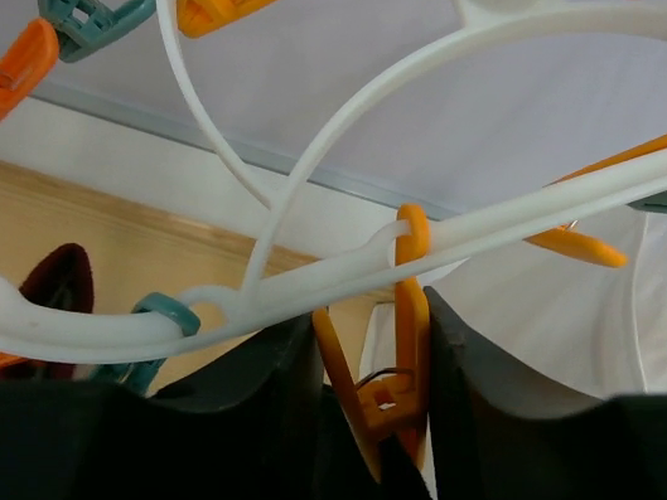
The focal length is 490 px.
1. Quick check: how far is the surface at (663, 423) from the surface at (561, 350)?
35.5 centimetres
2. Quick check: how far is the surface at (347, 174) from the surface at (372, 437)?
57.7 centimetres
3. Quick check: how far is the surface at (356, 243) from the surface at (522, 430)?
60.5 centimetres
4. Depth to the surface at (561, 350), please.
34.9 centimetres
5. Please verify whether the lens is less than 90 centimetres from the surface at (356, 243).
yep
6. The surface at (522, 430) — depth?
4.4 centimetres
